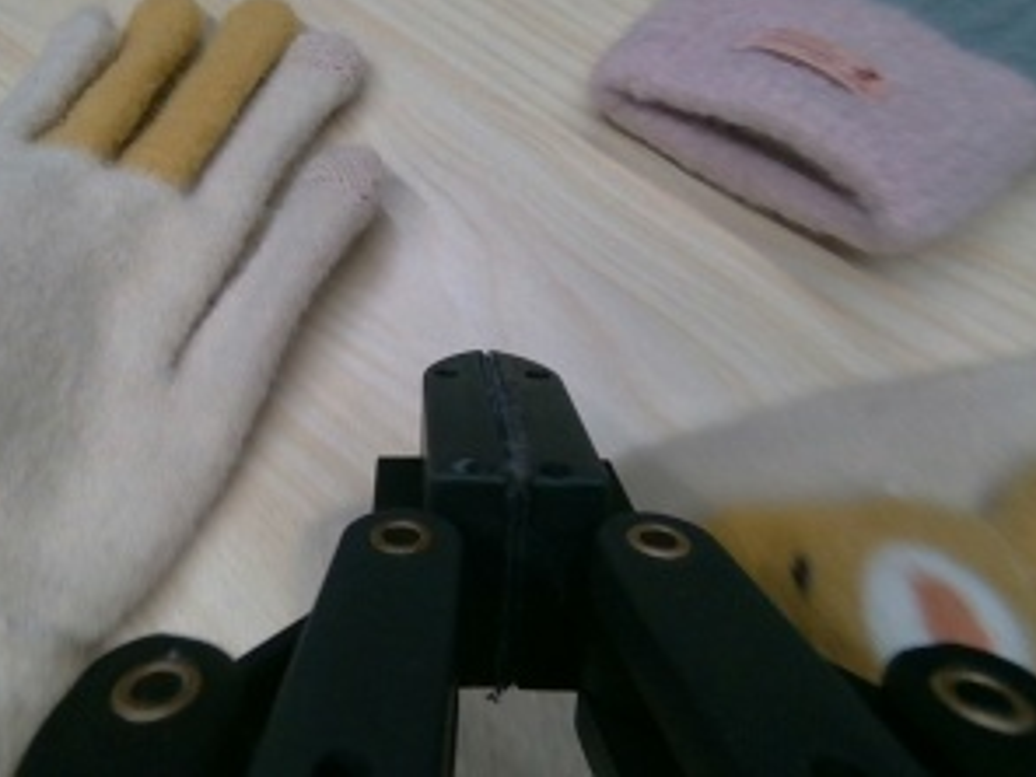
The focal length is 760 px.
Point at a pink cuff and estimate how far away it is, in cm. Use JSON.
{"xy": [799, 92], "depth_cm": 14.9}
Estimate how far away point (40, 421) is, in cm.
14.5
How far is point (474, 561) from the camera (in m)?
0.08
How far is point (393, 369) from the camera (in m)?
0.16
